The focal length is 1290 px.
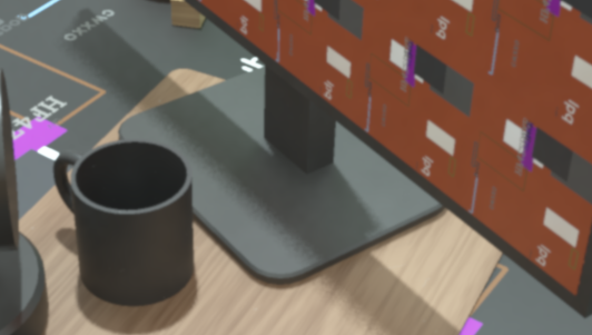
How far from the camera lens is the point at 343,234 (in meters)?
0.894

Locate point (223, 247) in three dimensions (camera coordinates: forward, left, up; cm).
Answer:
(89.1, 5.0, -5.5)

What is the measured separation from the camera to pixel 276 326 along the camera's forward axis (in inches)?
32.89

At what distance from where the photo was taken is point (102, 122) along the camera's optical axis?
39.78 inches

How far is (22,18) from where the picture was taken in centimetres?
113.0

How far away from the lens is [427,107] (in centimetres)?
77.6

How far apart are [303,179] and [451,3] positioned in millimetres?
253

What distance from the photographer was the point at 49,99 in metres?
1.033

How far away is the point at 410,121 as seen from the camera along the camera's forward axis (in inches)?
31.36

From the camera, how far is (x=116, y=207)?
886mm

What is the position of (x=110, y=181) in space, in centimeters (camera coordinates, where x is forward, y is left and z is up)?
(87.1, 12.5, -1.0)

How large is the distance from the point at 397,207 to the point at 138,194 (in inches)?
7.24

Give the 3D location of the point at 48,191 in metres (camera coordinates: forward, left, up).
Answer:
(0.937, 0.180, -0.018)

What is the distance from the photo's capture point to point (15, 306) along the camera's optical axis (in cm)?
79.3
